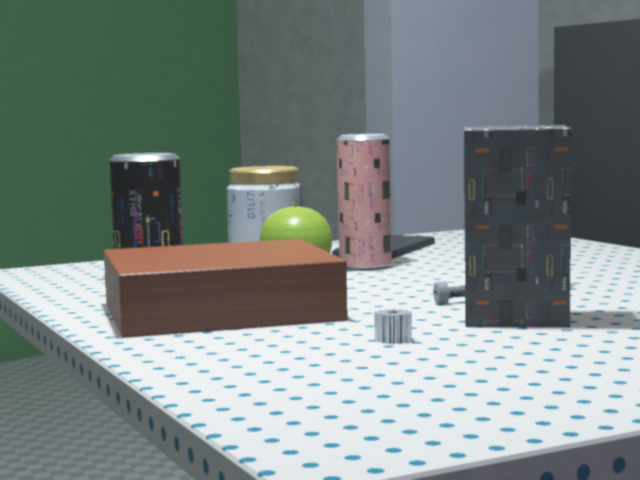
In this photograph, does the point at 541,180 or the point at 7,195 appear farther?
the point at 7,195

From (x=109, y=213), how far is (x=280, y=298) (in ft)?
12.056

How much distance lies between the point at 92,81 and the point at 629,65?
10.666ft

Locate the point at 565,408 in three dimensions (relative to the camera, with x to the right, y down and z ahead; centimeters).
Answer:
(13.6, 9.3, 63.7)

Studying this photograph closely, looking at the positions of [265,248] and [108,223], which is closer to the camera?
[265,248]

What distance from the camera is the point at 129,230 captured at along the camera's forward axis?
1.076m

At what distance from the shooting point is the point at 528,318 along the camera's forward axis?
853 millimetres

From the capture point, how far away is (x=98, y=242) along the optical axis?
4.440 metres

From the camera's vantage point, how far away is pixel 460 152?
2507 millimetres

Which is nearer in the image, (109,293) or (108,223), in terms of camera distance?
(109,293)

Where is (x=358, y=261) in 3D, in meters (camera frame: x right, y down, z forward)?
(0.038, 0.021, 1.139)

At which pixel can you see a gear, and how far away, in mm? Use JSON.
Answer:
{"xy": [393, 326], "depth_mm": 810}

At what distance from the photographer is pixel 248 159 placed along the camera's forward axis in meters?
4.885

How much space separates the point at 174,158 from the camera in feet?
3.563

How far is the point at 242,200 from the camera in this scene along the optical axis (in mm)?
1207

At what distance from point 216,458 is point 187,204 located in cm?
418.4

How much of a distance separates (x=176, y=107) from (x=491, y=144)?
12.821ft

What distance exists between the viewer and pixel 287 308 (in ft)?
2.892
